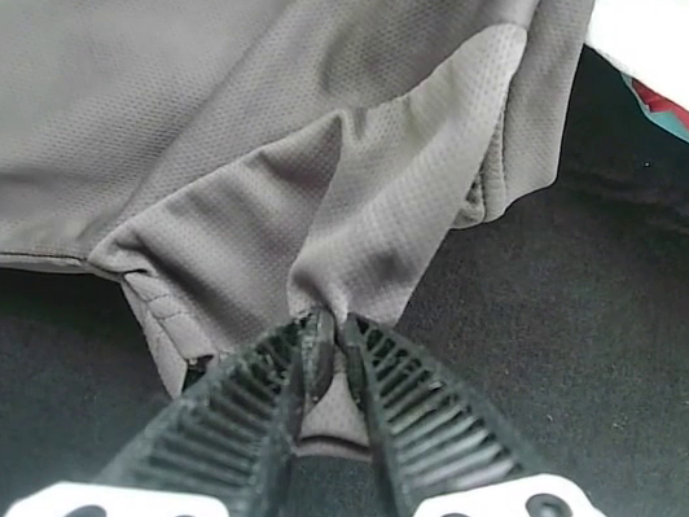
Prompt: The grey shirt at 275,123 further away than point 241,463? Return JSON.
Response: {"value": true}

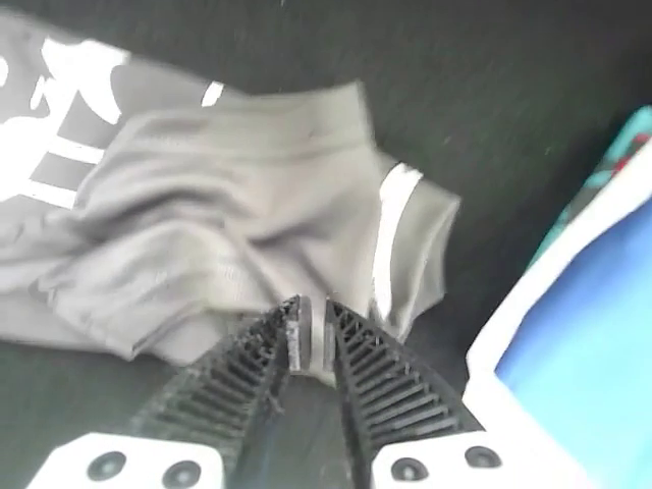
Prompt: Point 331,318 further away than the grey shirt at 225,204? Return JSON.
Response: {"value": false}

